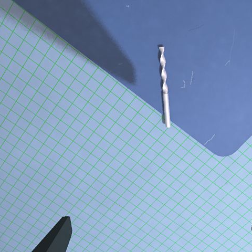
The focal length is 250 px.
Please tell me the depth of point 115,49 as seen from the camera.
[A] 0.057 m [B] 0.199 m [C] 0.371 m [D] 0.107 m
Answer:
[B] 0.199 m
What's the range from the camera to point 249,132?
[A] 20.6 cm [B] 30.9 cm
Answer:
[A] 20.6 cm
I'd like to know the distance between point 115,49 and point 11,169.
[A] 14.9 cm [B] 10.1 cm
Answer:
[A] 14.9 cm
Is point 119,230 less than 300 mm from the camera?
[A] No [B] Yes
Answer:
[B] Yes
